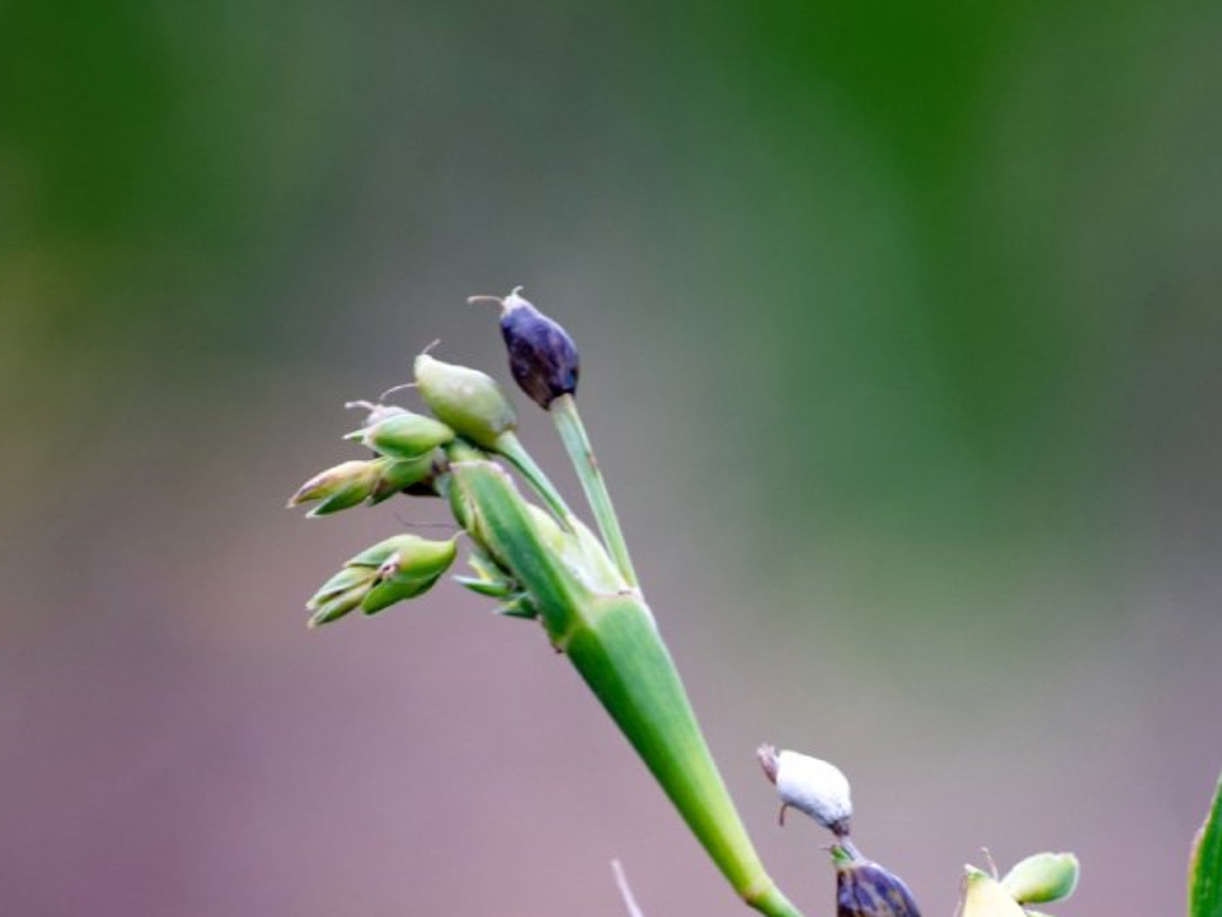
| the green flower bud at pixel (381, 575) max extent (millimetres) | 12 |
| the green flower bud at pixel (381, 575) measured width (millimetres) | 5 |
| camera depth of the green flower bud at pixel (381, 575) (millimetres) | 163 |
